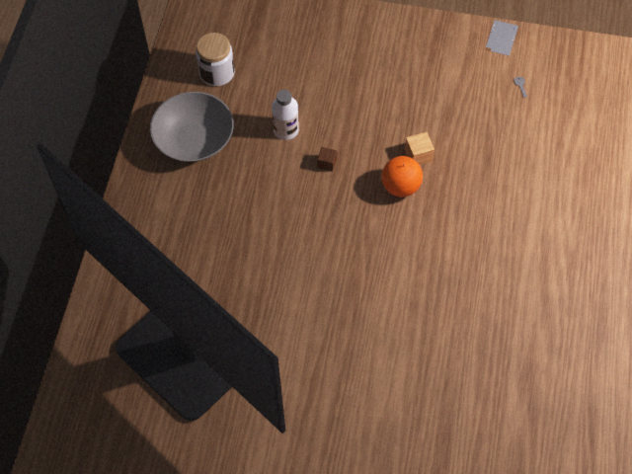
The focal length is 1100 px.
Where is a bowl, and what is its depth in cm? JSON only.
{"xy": [192, 126], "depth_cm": 228.5}
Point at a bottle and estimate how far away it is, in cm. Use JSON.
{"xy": [284, 116], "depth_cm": 219.8}
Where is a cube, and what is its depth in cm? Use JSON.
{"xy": [327, 159], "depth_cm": 221.0}
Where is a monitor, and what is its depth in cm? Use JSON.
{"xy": [177, 308], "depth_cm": 179.9}
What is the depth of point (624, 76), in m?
2.340
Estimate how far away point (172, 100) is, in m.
2.271
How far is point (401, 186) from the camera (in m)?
2.149
